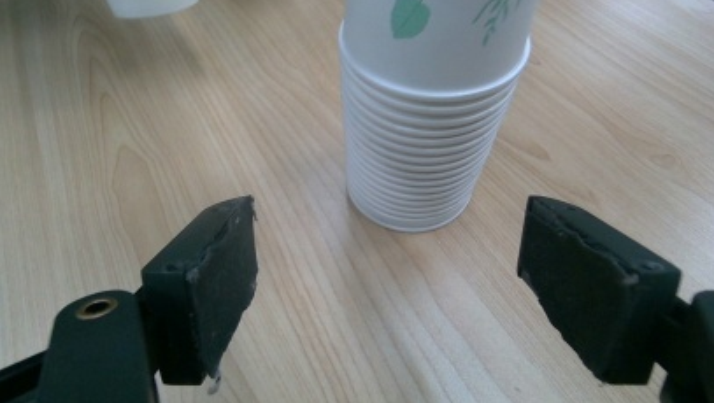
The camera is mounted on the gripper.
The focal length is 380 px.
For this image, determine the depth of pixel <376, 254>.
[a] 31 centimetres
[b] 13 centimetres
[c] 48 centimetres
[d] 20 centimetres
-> d
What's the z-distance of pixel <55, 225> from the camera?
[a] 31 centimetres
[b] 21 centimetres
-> b
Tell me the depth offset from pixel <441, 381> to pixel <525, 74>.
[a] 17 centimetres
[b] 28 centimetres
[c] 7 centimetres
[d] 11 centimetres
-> d
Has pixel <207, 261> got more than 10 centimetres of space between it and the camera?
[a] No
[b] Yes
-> a
